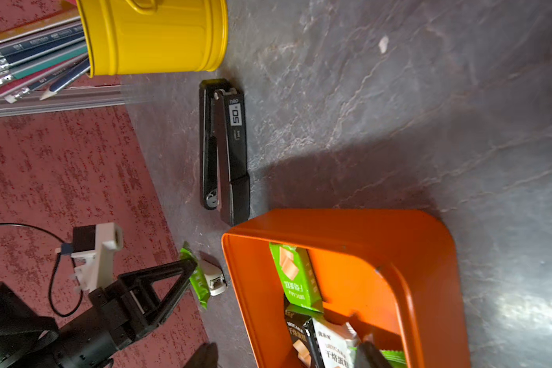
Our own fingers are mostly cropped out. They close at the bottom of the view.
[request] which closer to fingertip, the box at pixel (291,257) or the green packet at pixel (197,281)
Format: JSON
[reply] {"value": "box"}
